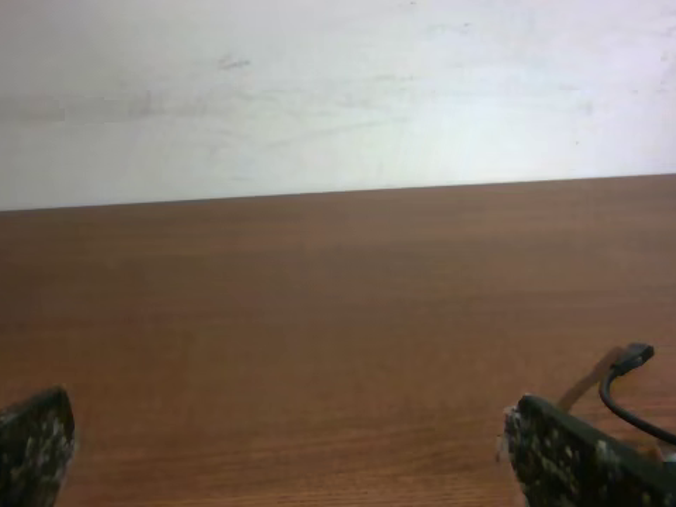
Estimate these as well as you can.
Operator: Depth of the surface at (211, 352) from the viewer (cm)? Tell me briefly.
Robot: The camera depth at the surface at (211, 352) is 35.6 centimeters.
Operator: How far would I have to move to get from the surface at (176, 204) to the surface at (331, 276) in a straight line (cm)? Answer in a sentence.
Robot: The real-world distance between the surface at (176, 204) and the surface at (331, 276) is approximately 27.2 centimeters.
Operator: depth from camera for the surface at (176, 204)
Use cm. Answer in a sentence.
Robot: The estimated depth of the surface at (176, 204) from the camera is 60.0 centimeters.
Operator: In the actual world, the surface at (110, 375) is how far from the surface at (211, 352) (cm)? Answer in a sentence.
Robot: The surface at (110, 375) and the surface at (211, 352) sit about 7.7 centimeters from each other.
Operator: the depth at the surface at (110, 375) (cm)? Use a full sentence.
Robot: The distance from the camera to the surface at (110, 375) comes out to 33.3 centimeters.
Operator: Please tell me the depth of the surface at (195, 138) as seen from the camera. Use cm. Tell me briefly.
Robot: The camera depth at the surface at (195, 138) is 57.4 centimeters.
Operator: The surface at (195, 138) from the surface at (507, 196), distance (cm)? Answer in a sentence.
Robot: The segment joining the surface at (195, 138) and the surface at (507, 196) has a length of 41.3 centimeters.
